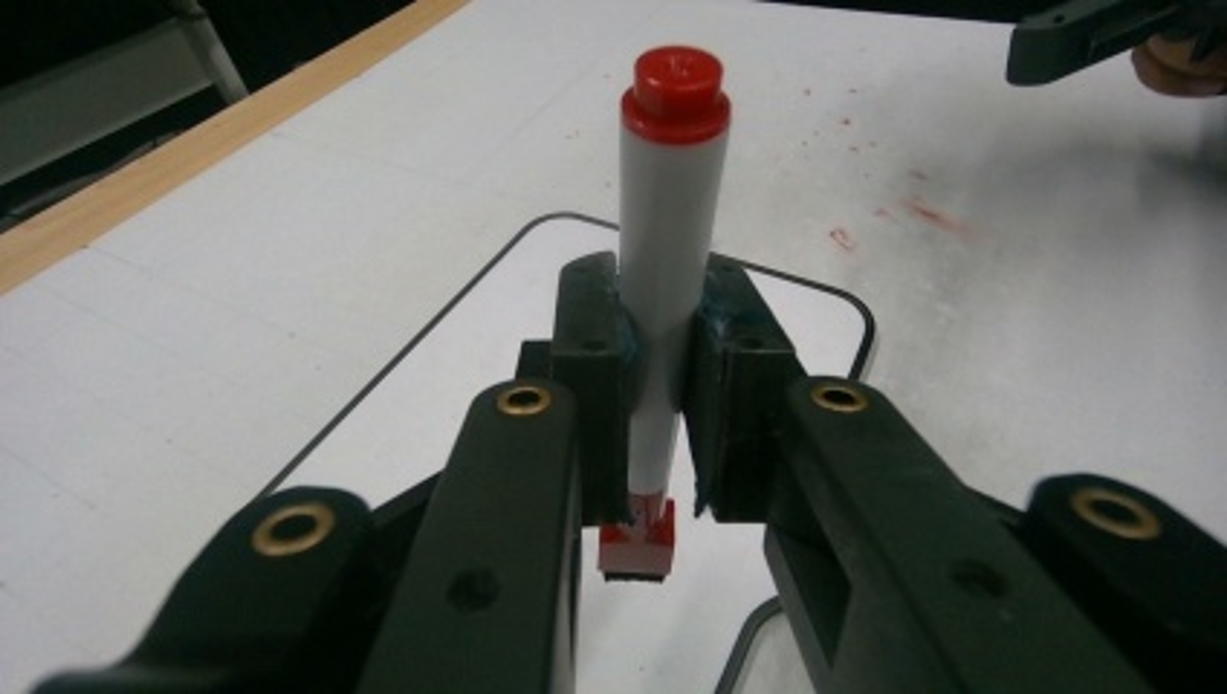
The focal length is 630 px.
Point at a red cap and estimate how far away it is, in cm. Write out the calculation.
Position in the image: (675, 102)
Opposite edges: (677, 47), (677, 143)
Span in the image = 143 - 47 = 96 px
True span ≈ 1.1 cm
Distance from the camera = focal length · true span / span in the image = 630 · 1.1 / 96 = 7.2 cm
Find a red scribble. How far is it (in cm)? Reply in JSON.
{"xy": [840, 238], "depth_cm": 28.0}
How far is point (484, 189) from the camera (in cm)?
32.8
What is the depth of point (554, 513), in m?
0.058
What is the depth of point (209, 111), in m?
1.503
